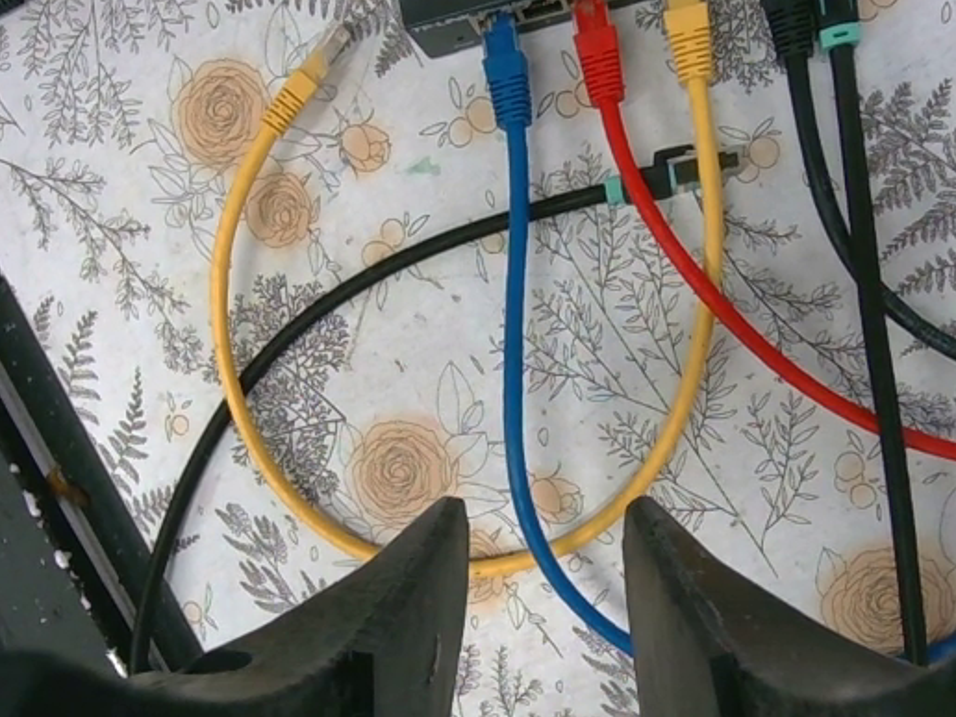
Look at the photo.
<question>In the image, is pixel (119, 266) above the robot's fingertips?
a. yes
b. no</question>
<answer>a.</answer>
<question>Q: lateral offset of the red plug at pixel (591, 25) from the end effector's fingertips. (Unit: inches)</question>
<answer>0.5 inches right</answer>
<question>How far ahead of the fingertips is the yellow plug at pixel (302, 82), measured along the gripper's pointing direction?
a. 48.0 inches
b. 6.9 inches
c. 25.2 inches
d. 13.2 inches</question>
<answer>b.</answer>
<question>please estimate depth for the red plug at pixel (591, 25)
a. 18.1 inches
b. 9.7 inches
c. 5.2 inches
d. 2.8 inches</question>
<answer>b.</answer>
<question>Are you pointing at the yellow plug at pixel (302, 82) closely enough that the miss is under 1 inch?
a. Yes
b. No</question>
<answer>b.</answer>
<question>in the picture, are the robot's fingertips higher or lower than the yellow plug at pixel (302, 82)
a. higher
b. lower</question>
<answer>b.</answer>
